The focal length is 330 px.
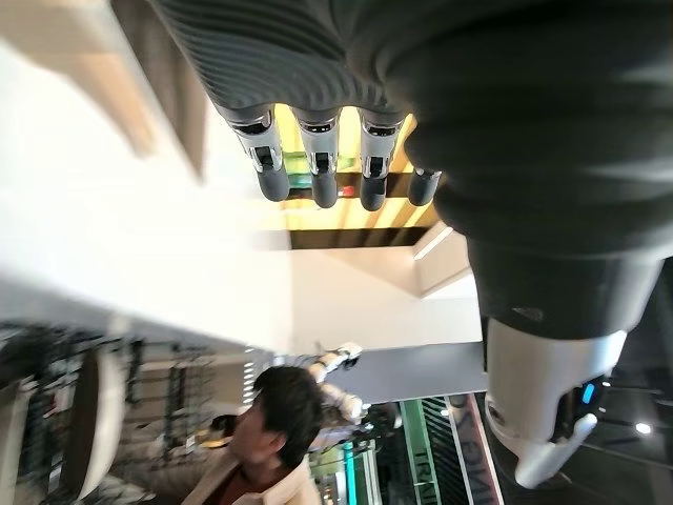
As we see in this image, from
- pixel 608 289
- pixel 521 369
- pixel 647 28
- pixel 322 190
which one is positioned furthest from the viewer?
pixel 322 190

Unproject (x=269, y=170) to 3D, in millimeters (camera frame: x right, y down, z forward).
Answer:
(-34, -45, 150)

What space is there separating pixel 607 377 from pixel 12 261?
0.127 m

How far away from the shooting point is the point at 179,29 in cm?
6.2

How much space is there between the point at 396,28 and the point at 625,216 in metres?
0.044

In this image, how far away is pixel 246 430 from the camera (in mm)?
792

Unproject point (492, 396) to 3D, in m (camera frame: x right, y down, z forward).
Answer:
(0.043, 0.037, 0.096)

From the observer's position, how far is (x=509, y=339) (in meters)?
0.074

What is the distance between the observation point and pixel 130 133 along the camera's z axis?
0.107 metres

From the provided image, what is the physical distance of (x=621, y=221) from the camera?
0.049 m

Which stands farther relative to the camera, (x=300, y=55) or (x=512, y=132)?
(x=300, y=55)

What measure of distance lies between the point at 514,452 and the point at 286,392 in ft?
2.405

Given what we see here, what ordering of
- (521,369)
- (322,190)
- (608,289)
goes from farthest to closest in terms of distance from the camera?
(322,190) > (521,369) > (608,289)

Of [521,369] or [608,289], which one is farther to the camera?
[521,369]

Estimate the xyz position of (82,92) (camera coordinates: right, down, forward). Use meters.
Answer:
(-0.066, -0.045, 0.083)

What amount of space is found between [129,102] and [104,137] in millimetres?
23

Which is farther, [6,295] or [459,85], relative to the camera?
[6,295]

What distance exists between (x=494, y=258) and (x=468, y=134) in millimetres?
24

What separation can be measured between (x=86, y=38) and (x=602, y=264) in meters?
0.130

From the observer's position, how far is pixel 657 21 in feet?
0.113

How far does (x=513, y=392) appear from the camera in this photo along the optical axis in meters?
0.087

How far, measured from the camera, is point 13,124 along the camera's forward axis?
0.063 m

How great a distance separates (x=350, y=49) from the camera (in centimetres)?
6.2
